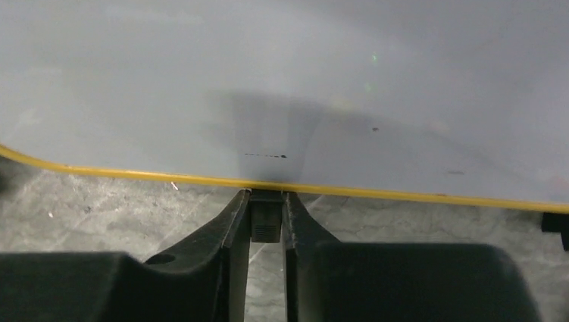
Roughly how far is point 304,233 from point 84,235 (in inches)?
5.10

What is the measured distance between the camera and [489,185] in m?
0.148

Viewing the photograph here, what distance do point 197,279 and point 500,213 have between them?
174 mm

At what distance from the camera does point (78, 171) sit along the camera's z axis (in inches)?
6.03

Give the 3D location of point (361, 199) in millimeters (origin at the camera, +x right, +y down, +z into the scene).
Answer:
(39, 20, 167)

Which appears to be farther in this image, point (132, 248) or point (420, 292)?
point (132, 248)

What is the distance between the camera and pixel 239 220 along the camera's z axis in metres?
0.107

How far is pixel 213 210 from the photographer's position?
0.542 ft

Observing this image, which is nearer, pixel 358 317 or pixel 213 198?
pixel 358 317

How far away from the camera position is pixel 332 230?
169mm

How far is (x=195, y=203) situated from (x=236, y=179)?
1.08 inches

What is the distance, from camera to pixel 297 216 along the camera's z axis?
10.9cm

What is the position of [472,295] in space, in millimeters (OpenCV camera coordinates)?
(18, 13, 32)

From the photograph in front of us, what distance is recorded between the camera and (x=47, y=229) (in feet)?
0.537

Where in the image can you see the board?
(272, 69)

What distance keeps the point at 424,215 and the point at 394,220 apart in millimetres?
16

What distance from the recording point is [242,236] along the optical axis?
0.110 metres

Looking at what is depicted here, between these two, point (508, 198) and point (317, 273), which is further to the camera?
point (508, 198)
